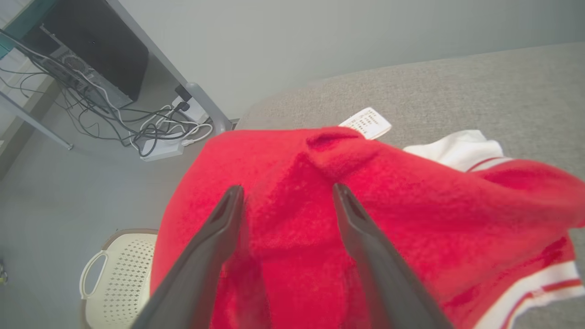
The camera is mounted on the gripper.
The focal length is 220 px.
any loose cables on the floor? Yes, there's a tangle of cables on the floor at the upper left.
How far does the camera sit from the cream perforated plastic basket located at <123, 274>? 637 millimeters
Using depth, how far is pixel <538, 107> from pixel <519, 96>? 17 millimeters
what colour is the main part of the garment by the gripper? It's bright red.
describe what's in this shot A gripper's two dark fingers are over a red garment with white trim lying on a grey surface and hanging over its edge, with a cream perforated basket below and cables on the floor behind.
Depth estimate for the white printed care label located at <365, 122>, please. 221 millimeters
